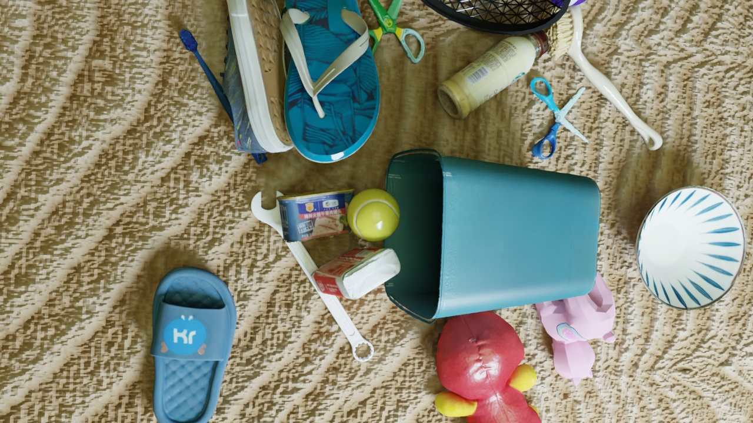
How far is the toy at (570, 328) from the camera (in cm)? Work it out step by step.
Edge pixels: (536, 303), (578, 383)
Physical span across the line of sight ≈ 12.6 cm
Apparent span = √((578 − 536)² + (383 − 303)²) = 90 px
Focal length ≈ 540 px
Depth = focal length × physical span ÷ apparent span = 540 × 12.6 ÷ 90 = 75.6 cm
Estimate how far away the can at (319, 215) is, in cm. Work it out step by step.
Edge pixels: (278, 203), (353, 195)
Physical span across the line of sight ≈ 9.7 cm
Apparent span = √((353 − 278)² + (203 − 195)²) = 75 px
Depth = focal length × physical span ÷ apparent span = 540 × 9.7 ÷ 75 = 69.8 cm
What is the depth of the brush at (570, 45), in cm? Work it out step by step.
Edge pixels: (568, 8), (655, 150)
Physical span across the line of sight ≈ 23.7 cm
Apparent span = √((655 − 568)² + (150 − 8)²) = 167 px
Depth = focal length × physical span ÷ apparent span = 540 × 23.7 ÷ 167 = 76.6 cm
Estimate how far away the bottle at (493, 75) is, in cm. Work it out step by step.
Edge pixels: (443, 107), (546, 35)
Physical span across the line of sight ≈ 17.0 cm
Apparent span = √((546 − 443)² + (107 − 35)²) = 126 px
Depth = focal length × physical span ÷ apparent span = 540 × 17.0 ÷ 126 = 72.9 cm
